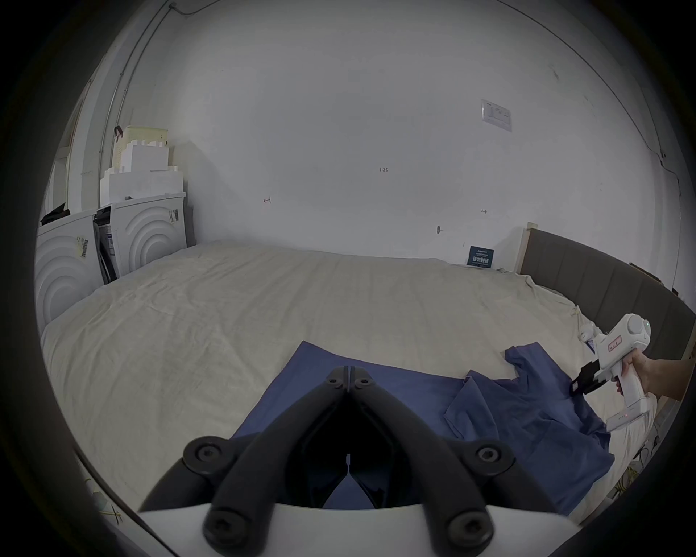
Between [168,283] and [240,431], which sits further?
[168,283]

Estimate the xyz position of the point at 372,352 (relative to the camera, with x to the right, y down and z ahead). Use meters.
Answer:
(0.046, 0.141, 0.378)

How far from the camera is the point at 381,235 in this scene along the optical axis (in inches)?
42.70

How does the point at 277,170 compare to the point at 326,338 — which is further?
the point at 277,170

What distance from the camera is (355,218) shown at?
106.5 centimetres

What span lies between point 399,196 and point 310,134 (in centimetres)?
59.3

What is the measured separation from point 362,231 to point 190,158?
1316 mm

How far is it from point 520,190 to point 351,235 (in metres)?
1.091

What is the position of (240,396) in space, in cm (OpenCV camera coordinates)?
(-16.3, 17.8, 25.0)

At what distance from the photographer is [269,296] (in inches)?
21.19

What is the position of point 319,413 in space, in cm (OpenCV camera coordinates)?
(-1.1, 5.1, 6.7)

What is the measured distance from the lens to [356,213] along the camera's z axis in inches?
41.54

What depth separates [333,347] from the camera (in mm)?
381

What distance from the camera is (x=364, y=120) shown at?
34.18 inches

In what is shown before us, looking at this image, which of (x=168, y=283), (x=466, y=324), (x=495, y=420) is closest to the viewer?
(x=495, y=420)

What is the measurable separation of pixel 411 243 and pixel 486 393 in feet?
2.989

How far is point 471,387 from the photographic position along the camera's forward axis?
0.276 meters

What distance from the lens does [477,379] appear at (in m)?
0.301

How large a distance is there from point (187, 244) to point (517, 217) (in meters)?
2.154

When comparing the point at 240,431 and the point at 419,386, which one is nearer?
the point at 240,431

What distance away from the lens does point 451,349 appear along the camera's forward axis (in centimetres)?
38.9

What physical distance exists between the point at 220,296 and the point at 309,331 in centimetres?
29.9

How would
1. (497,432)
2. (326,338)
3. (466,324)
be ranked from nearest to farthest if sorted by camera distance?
(497,432)
(326,338)
(466,324)
